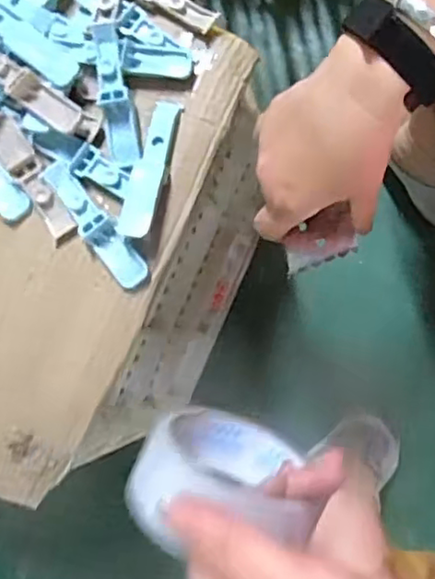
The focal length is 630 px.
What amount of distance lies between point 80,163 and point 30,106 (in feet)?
0.167

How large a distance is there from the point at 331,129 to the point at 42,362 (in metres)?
0.261

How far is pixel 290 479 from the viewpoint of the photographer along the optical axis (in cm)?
30.5

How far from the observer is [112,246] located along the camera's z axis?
439 mm

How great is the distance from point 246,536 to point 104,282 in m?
0.220

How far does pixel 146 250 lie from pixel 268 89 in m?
0.409

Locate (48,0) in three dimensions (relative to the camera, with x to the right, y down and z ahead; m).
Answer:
(-0.121, -0.211, 0.454)

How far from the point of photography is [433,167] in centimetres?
62.1

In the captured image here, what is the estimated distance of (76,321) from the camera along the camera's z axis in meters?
0.454

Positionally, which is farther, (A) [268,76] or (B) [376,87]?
(A) [268,76]

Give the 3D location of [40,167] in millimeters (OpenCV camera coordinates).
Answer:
(-119, -87, 450)

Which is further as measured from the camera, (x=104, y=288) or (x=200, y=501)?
(x=104, y=288)

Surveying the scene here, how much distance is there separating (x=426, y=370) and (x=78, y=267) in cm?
41.5

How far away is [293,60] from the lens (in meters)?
0.763

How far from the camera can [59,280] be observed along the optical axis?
0.453m

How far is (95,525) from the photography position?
77.0 centimetres

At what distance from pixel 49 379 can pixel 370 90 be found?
0.292 m

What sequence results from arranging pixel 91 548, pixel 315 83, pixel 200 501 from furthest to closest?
pixel 91 548 → pixel 315 83 → pixel 200 501

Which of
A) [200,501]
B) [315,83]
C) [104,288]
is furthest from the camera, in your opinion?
[104,288]

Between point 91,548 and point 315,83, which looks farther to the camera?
point 91,548

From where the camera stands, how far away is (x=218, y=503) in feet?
0.920

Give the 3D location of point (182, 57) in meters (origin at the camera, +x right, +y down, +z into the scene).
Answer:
(-0.024, -0.165, 0.435)

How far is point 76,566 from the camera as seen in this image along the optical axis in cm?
76.6
